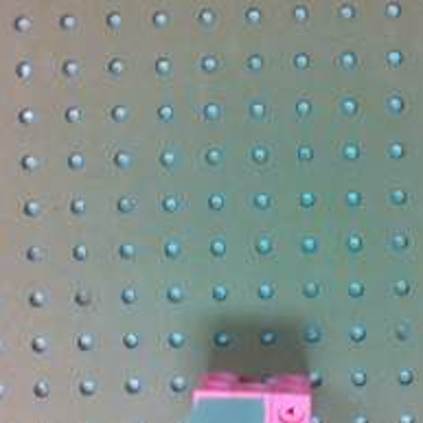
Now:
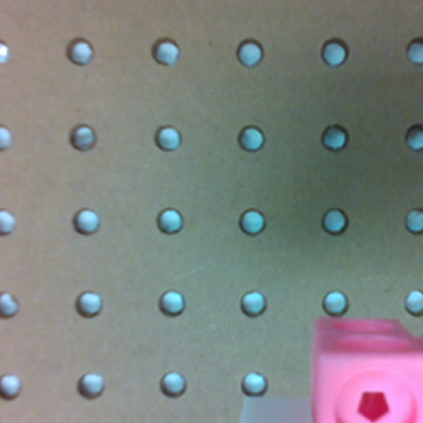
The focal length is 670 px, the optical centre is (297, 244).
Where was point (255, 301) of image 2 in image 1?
[179, 383]
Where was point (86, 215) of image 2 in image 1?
[85, 339]
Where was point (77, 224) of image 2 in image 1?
[80, 345]
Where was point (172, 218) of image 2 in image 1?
[132, 339]
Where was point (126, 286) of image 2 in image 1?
[107, 377]
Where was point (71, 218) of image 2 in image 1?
[76, 341]
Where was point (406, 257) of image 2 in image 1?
[261, 357]
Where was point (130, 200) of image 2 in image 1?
[108, 331]
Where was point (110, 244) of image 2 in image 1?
[98, 355]
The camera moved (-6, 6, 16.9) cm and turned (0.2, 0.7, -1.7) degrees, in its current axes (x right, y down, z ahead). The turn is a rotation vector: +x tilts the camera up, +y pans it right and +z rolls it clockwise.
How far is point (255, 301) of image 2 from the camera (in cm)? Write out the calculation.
In image 1: (179, 383)
Lens distortion: small
With the camera's turn undone = (179, 383) rotated by (-0.2, -0.7, 1.7) degrees = (166, 382)
Disparity in x = 166 - 255 = -89 px
Pixels from centre = 166 - 297 = -131 px
Depth = (focal length · move right - pixels from centre · move ahead) / disparity = (670 · (-6) - (-131) · 16.9) / (-89) = (-4020 - (-2213.9)) / (-89) = -1806.1 / (-89) = 20.3 cm
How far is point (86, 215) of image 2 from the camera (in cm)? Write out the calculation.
In image 1: (85, 339)
Lens distortion: small
With the camera's turn undone = (85, 339) rotated by (-0.2, -0.7, 1.7) degrees = (73, 335)
Disparity in y = 335 - 215 = 120 px
Pixels from centre = 335 - 244 = 91 px
Depth = (focal length · move down - pixels from centre · move ahead) / disparity = (670 · 6 - 91 · 16.9) / 120 = (4020 - 1537.9) / 120 = 2482.1 / 120 = 20.7 cm
